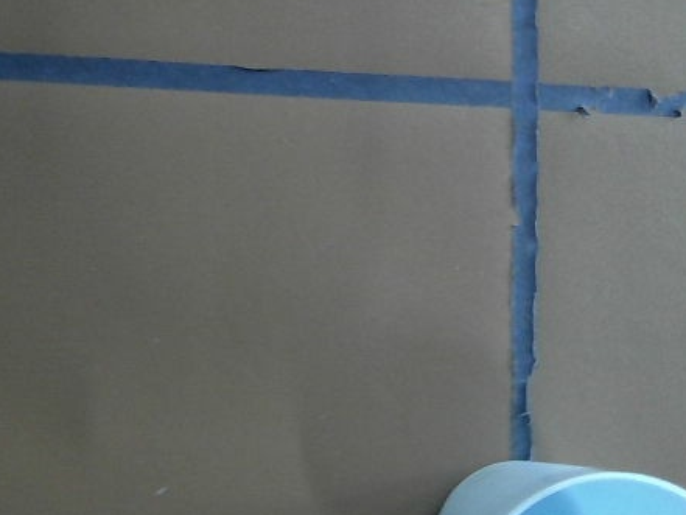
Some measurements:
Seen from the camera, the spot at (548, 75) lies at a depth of 27 cm.
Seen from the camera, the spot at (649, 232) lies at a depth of 27 cm.
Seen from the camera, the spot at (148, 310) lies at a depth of 25 cm.
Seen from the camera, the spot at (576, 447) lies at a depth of 26 cm.
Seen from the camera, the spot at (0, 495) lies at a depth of 24 cm.
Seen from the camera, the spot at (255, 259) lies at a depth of 26 cm.
